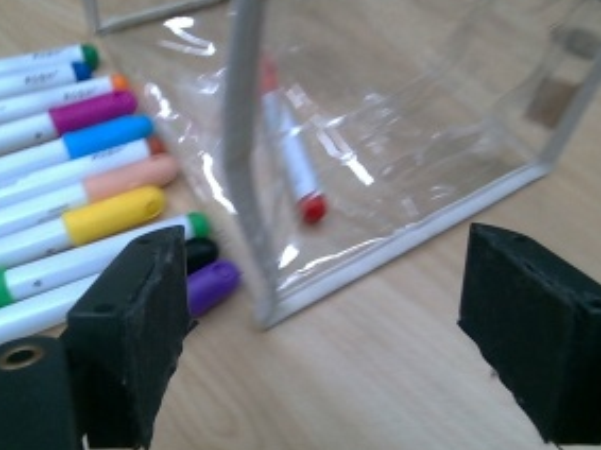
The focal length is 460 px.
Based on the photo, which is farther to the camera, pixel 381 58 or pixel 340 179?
pixel 381 58

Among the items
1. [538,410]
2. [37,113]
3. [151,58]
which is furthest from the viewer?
[151,58]

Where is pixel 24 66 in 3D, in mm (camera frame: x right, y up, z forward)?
(-162, 93, 264)

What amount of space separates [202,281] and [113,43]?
0.198 m

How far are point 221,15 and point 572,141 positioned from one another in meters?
0.259

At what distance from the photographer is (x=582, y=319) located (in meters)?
0.068

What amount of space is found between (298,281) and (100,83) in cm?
16.3

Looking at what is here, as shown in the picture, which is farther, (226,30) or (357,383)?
(226,30)

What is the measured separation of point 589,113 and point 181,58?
284 millimetres

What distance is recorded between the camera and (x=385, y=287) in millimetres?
226

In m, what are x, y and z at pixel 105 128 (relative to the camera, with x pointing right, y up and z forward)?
(-0.104, 0.052, 0.242)

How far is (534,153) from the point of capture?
283mm

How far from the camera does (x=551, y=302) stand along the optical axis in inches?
2.89

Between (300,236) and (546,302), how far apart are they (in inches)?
6.58

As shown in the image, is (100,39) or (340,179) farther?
(100,39)

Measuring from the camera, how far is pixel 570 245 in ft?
0.839

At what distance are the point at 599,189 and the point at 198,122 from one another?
245mm

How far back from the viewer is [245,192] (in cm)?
14.9

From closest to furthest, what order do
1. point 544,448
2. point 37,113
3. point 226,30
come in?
point 544,448 → point 37,113 → point 226,30

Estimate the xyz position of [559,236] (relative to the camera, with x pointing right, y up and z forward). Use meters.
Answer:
(0.143, -0.006, 0.258)

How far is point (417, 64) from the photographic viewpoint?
33.3 centimetres

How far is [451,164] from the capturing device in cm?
27.9

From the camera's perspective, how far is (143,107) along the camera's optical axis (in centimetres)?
27.5
